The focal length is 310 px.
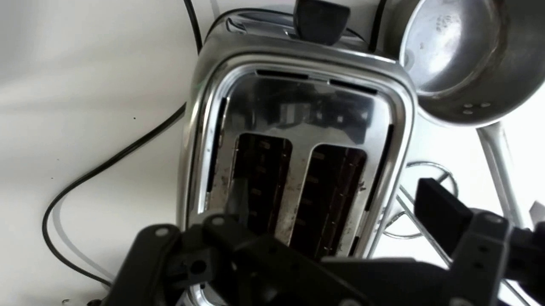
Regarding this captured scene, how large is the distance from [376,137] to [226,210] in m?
0.117

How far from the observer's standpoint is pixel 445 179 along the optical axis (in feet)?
1.421

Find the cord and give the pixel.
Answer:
(127,150)

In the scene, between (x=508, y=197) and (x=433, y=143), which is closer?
(x=508, y=197)

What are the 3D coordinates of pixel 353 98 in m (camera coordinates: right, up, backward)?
(0.047, 0.034, -0.187)

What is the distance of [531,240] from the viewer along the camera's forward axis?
4.35 inches

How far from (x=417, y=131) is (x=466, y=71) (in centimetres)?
8.6

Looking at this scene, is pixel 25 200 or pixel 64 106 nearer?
pixel 64 106

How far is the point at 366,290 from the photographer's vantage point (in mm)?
84

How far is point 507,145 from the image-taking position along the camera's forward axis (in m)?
0.328

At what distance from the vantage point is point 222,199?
209 mm

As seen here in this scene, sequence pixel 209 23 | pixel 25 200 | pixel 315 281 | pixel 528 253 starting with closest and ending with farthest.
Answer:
pixel 315 281 → pixel 528 253 → pixel 209 23 → pixel 25 200

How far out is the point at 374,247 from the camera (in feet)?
0.777

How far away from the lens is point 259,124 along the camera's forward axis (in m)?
0.190

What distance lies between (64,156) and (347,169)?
13.63 inches

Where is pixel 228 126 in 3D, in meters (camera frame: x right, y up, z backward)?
(-0.028, 0.017, -0.189)

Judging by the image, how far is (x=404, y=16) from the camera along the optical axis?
0.954 feet

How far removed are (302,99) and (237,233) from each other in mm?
103
